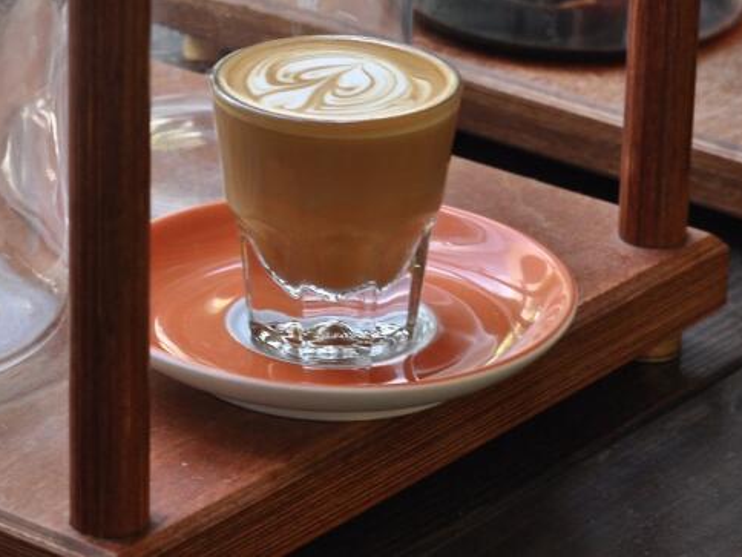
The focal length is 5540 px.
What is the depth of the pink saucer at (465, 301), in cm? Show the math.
Edge pixels: (148, 295), (579, 303)
True size ≈ 12.4 cm
Size in the image = √((579 − 148)² + (303 − 295)²) = 431 px
Depth = focal length × true size / size in the image = 5540 × 12.4 / 431 = 159.4 cm
